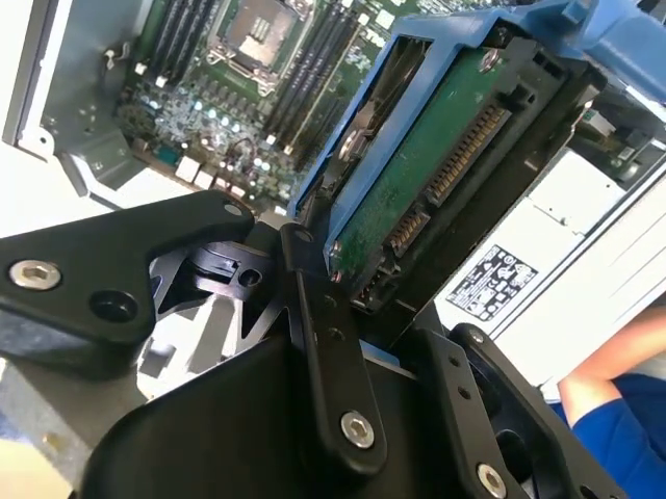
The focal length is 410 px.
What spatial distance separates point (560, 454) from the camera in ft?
0.289

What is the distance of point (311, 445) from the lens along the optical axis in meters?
0.064

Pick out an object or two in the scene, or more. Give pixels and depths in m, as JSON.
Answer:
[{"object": "blue sleeve", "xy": [619, 406], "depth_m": 0.743}]

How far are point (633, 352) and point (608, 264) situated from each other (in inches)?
12.98

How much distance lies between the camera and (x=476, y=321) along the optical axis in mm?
362

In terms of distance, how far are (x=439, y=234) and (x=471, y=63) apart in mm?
42

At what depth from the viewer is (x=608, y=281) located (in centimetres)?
55.2

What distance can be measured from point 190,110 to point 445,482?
1.402 ft

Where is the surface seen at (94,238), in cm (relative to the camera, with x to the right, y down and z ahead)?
(-4.6, -0.2, 7.9)

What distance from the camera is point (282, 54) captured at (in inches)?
15.60

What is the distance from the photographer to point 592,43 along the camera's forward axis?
0.238ft

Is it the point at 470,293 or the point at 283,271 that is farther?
the point at 470,293

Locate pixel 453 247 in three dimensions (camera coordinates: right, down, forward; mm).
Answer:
(30, 0, 101)

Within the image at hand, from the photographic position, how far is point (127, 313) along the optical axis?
69 millimetres

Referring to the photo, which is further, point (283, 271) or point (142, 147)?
point (142, 147)

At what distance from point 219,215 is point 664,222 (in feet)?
1.978

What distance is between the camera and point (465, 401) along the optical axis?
87mm

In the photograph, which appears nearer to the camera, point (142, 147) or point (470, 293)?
point (470, 293)
